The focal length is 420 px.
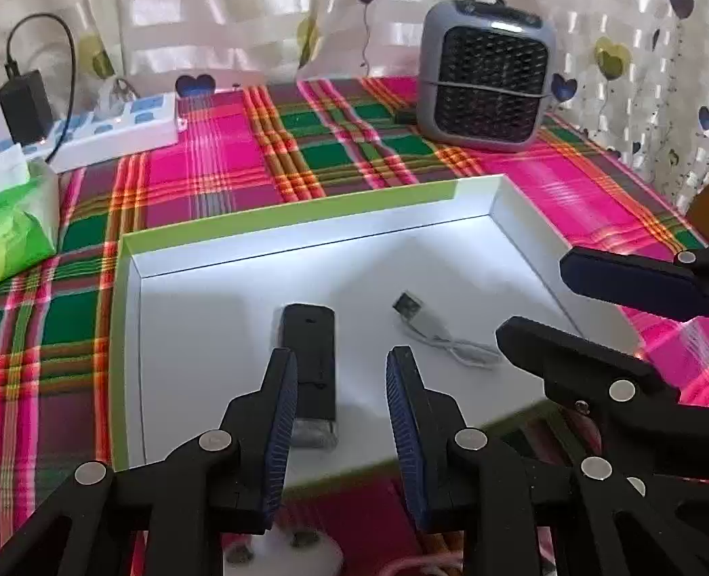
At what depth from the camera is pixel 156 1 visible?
0.991ft

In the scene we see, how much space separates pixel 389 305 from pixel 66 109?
41.6cm

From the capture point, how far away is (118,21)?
0.306m

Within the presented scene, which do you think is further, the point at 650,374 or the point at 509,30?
the point at 509,30

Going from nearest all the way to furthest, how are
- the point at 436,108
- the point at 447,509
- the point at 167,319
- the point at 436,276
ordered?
the point at 447,509 → the point at 167,319 → the point at 436,276 → the point at 436,108

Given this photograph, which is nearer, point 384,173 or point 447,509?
point 447,509

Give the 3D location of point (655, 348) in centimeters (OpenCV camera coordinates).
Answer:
(18.9, 4.2, 21.1)

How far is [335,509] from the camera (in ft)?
0.503

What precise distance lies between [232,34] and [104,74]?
5.85 inches

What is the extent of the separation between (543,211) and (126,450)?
0.311m

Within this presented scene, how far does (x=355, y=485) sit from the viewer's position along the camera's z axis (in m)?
0.152

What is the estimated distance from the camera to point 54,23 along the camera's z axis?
27.3cm

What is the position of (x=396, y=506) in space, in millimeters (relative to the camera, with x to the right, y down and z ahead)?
(18, 91, 156)

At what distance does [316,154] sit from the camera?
33.3 centimetres

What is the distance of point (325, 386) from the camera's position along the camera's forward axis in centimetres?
17.0

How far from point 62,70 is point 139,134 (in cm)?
15.1

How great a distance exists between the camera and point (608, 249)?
27.4cm

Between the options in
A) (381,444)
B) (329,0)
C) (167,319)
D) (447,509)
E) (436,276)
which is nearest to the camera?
(447,509)

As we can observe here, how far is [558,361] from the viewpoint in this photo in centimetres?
10.7

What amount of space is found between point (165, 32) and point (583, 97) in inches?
22.93

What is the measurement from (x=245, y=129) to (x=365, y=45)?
0.193m

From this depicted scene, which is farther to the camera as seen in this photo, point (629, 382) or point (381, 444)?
point (381, 444)

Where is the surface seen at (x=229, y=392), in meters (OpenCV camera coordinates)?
(-0.058, 0.049, 0.185)
